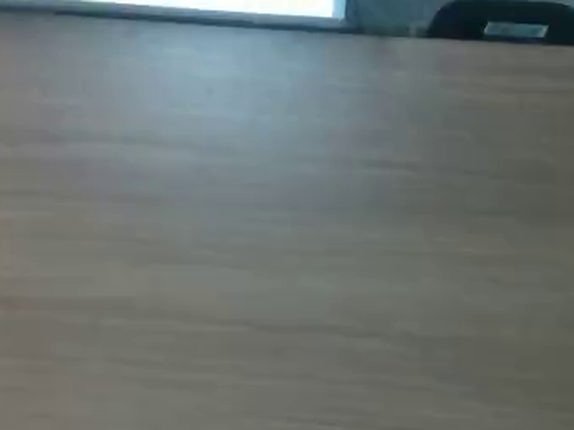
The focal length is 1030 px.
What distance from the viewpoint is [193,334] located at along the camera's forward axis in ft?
1.622

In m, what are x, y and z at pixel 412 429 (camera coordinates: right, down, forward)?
(0.059, 0.102, 0.484)

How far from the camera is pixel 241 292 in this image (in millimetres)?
488

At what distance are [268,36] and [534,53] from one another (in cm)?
11.9

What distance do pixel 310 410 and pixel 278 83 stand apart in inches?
6.08

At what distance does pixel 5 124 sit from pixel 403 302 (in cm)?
20.3

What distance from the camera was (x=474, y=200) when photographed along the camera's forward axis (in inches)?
18.38

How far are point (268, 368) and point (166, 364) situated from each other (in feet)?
0.161

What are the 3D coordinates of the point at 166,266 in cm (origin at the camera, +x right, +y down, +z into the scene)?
(-5.7, 2.5, 49.2)

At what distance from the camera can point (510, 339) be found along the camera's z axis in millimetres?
472

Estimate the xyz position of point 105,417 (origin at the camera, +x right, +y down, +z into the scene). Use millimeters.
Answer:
(-88, 98, 506)

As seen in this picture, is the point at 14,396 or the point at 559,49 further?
the point at 14,396

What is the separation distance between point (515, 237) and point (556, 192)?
1.08 inches

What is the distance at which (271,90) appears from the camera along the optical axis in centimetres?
47.5

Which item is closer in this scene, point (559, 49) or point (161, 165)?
point (559, 49)

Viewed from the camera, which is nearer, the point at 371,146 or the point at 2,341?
the point at 371,146

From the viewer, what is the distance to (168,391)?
19.66 inches

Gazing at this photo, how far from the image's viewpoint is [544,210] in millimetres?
463

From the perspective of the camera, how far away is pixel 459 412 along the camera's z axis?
479 mm

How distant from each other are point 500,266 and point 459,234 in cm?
2.4

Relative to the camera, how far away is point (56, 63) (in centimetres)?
48.9
